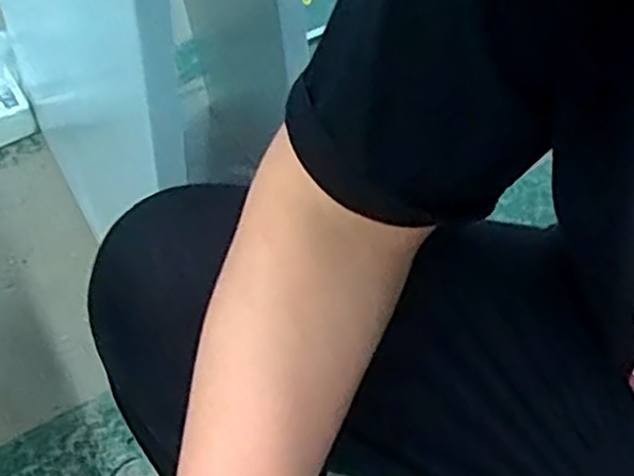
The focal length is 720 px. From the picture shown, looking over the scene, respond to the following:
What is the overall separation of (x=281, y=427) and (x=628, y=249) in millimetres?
178

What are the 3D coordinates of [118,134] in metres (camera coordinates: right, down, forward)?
(-0.346, -0.179, 1.265)

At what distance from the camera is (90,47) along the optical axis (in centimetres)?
126.9

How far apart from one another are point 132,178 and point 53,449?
1.950ft

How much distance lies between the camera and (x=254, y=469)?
0.307m

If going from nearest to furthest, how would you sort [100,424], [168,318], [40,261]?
[168,318] → [100,424] → [40,261]

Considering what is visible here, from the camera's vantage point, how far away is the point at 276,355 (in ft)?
1.026

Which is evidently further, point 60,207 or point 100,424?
point 60,207

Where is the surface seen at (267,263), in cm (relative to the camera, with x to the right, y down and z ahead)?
(-2.2, 1.1, 31.4)

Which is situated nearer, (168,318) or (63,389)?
(168,318)

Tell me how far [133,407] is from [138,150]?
87.8 cm

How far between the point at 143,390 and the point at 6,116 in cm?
84.4

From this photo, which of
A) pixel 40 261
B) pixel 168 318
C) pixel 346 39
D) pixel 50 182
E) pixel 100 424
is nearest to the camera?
pixel 346 39

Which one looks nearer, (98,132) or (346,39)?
(346,39)

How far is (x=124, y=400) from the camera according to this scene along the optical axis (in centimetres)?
48.4

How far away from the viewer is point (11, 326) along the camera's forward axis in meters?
0.975

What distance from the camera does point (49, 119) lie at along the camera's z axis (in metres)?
1.176

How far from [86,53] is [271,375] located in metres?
1.094

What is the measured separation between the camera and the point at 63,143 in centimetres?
119.6

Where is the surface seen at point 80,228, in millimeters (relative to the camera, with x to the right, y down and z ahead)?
(-363, -14, 1104)

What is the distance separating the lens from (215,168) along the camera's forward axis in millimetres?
1125

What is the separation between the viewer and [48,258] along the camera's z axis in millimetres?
1055

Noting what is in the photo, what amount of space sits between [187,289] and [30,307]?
620 mm
